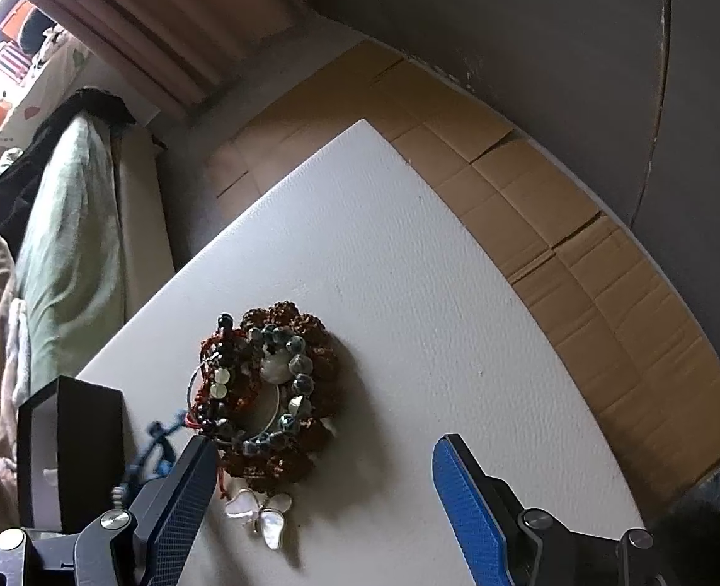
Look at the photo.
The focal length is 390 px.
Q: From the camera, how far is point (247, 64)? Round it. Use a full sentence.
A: In this image, the depth of point (247, 64) is roughly 51 inches.
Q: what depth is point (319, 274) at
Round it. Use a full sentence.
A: Point (319, 274) appears at a camera distance of 8 inches.
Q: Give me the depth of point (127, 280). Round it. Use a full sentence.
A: The distance between the lens and point (127, 280) is 25 inches.
